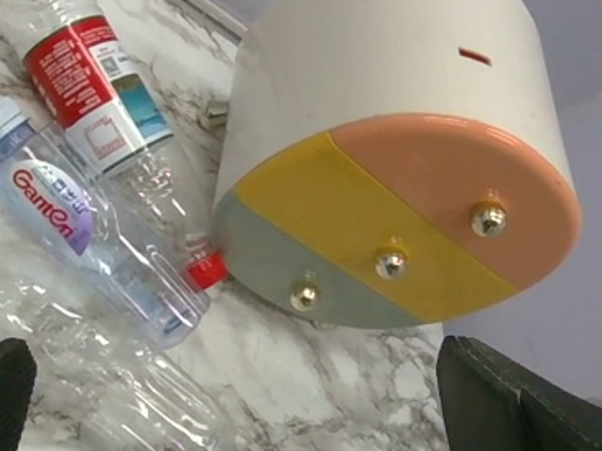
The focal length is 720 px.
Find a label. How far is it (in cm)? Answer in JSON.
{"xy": [79, 66], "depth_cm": 45.0}
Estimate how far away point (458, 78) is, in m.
0.407
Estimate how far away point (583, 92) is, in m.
0.794
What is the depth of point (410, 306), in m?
0.542
